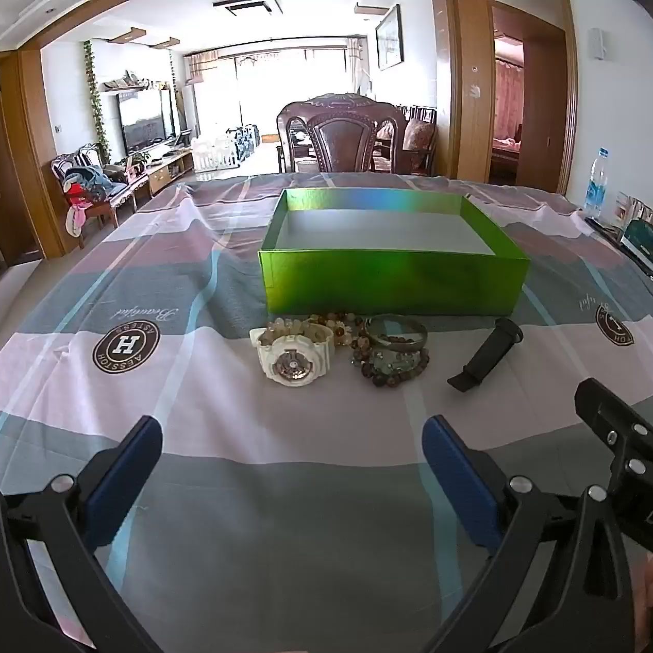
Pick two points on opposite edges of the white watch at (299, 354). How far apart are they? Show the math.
True span ~ 6.0 cm
Endpoints: (259, 360), (334, 350)
Apparent span = sqrt((334 - 259)**2 + (360 - 350)**2) = 76 px
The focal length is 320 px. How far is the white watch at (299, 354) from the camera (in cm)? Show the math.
Depth = focal length * true span / apparent span = 320 * 6.0 / 76 = 25.3 cm
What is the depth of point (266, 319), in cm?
31.9
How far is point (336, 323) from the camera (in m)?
0.29
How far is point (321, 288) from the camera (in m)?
0.30
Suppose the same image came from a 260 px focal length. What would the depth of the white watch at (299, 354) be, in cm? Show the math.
Depth = focal length * true span / apparent span = 260 * 6.0 / 76 = 20.5 cm
